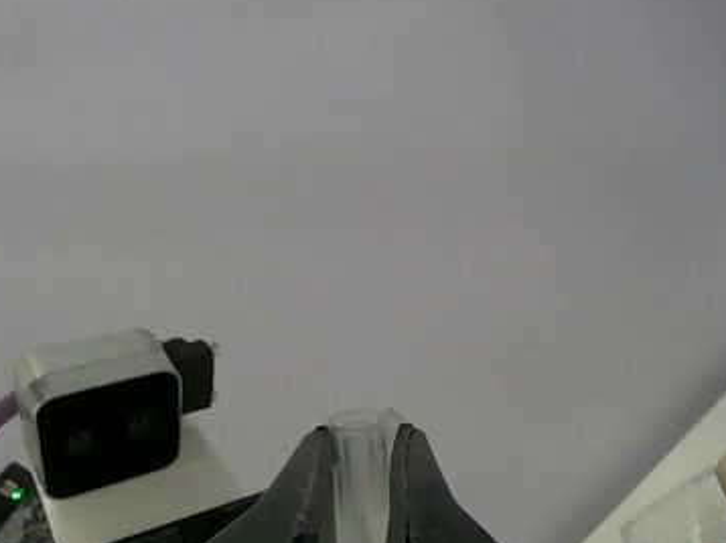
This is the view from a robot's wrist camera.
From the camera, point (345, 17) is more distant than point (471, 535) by 524 millimetres.
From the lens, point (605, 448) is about 681 millimetres away.
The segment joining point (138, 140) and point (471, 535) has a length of 549 millimetres.
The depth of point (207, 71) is 599 millimetres.
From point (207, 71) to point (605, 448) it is 447 millimetres.
